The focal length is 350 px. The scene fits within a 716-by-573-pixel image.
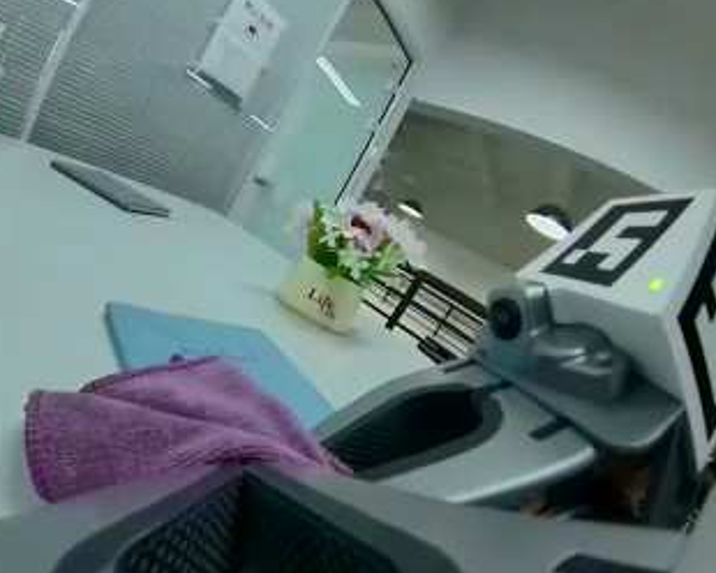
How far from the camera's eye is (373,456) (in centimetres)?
14.7

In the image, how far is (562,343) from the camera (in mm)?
132

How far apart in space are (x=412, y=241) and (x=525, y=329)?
1.234ft

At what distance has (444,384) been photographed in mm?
160

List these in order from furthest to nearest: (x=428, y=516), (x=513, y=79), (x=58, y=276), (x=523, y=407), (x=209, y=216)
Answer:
(x=513, y=79) > (x=209, y=216) > (x=58, y=276) > (x=523, y=407) > (x=428, y=516)

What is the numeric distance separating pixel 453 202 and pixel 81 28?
4.596 meters

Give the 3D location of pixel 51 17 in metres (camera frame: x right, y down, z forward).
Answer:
(-0.944, -0.953, 0.690)

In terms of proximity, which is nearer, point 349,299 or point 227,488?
point 227,488

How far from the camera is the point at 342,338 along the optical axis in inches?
20.14

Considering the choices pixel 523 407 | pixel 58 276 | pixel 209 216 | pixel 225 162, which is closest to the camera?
pixel 523 407

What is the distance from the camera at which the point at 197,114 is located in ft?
4.417

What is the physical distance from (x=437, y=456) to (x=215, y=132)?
67.42 inches

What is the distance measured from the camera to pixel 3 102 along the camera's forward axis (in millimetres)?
689

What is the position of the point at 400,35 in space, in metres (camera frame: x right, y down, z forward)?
(0.392, -1.713, 2.201)

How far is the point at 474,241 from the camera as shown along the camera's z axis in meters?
4.840

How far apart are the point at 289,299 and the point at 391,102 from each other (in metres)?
2.451

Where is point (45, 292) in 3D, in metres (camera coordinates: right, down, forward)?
(-0.203, 0.004, 0.169)

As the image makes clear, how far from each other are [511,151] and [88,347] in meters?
4.345

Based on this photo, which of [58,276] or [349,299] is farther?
[349,299]

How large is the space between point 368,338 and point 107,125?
1.284m

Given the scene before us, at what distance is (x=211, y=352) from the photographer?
0.229 m

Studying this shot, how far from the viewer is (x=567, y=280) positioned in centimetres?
14.4

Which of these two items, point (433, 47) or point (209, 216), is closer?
point (209, 216)
